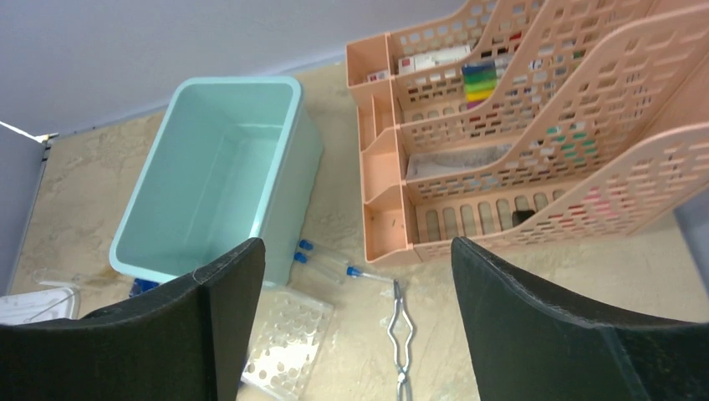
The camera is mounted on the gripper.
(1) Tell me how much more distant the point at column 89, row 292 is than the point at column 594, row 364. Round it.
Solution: 58 cm
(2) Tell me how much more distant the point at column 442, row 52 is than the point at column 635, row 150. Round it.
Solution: 32 cm
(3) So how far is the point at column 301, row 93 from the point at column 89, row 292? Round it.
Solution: 54 cm
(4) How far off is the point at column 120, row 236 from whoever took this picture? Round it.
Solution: 47 cm
